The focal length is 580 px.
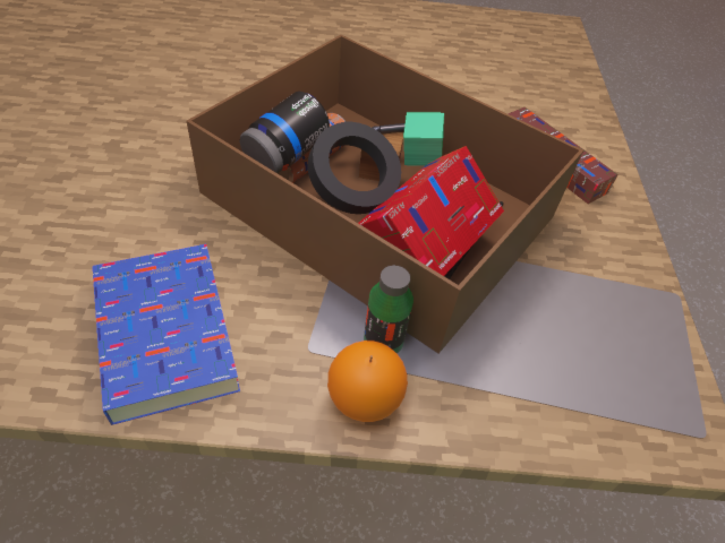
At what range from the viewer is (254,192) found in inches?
28.09

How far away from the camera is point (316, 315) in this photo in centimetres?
69.1

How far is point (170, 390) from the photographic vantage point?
580 mm

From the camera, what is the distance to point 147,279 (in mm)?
666

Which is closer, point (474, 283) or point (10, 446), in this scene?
point (474, 283)

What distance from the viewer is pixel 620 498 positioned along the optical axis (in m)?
1.43

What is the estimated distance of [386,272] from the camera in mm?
587

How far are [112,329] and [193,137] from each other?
0.26 metres

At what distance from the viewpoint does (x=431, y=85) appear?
2.694 ft

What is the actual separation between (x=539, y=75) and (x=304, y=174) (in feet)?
1.75

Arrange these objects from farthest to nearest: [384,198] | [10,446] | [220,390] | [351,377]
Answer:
[10,446], [384,198], [220,390], [351,377]

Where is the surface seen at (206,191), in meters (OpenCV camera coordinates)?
(-0.213, -0.109, 0.791)

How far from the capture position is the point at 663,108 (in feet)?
8.40

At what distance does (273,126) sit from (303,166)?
0.10 metres

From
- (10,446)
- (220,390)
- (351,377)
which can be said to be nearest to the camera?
(351,377)

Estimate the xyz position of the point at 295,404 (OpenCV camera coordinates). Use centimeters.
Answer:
(-7.2, 14.1, 61.5)

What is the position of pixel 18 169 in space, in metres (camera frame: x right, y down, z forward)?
(-0.482, -0.144, 0.813)

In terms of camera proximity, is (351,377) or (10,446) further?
(10,446)

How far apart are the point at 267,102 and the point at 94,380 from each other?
43.4cm

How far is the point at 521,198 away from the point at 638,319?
9.14 inches

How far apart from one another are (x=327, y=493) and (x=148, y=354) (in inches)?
35.64

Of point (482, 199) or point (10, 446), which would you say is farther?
point (10, 446)

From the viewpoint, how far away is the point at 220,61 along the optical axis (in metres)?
1.02
